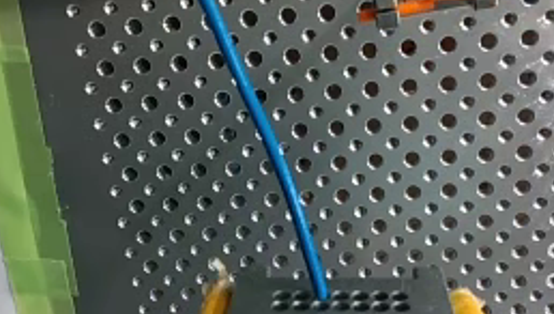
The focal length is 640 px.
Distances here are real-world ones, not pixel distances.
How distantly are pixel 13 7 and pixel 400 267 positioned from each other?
0.252 meters

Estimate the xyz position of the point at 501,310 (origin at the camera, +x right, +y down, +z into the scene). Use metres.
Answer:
(0.135, 0.092, 0.374)

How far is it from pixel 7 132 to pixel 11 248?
0.245 feet

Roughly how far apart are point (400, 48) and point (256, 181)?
4.32 inches

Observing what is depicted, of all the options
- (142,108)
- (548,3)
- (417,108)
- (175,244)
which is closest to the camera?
(548,3)

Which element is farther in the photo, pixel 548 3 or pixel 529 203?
pixel 529 203

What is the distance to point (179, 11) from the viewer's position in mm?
344

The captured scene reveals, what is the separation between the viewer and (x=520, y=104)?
1.093ft

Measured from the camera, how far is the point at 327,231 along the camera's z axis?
37.3cm

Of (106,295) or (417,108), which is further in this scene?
(106,295)

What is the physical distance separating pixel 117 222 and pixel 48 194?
1.65 inches

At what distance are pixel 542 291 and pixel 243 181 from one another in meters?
0.187

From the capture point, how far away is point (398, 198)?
1.183 feet

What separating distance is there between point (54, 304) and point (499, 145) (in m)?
0.288

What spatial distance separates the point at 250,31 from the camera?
0.342m

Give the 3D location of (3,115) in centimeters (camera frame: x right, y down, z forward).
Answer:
(-15.1, -2.2, 37.8)

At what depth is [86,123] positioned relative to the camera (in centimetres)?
37.2

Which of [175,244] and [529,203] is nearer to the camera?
[529,203]

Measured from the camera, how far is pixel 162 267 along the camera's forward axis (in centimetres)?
39.7

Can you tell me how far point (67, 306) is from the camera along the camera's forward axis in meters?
0.416

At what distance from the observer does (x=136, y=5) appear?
34.6 centimetres

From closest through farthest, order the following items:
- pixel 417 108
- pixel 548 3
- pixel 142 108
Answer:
1. pixel 548 3
2. pixel 417 108
3. pixel 142 108

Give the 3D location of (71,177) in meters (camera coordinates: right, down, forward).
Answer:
(-0.117, 0.012, 0.385)
